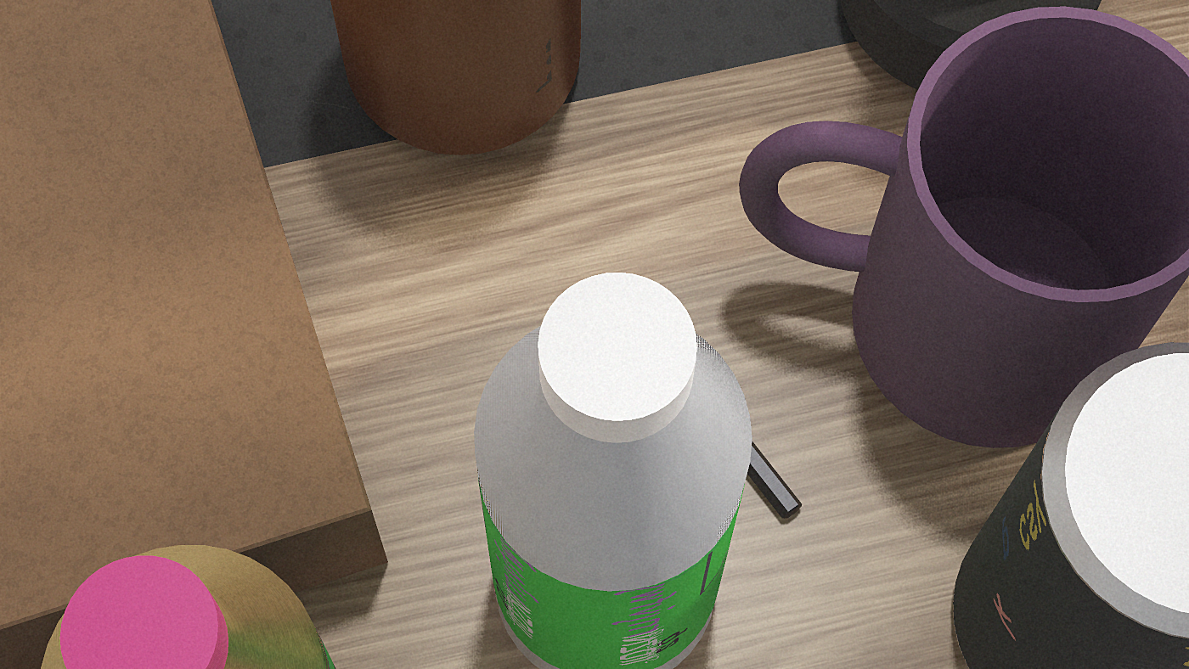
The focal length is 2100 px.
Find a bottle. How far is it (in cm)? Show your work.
Location: (611, 478)
Edge pixels: (477, 470), (747, 470)
Size in the image = 747 - 477 = 270 px
Real size ≈ 5.6 cm
Depth = focal length × real size / size in the image = 2100 × 5.6 / 270 = 43.6 cm
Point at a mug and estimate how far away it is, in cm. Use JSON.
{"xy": [1032, 193], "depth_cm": 58.9}
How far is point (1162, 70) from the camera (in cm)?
50.4
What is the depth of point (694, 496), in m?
0.43
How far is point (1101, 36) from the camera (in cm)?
50.7
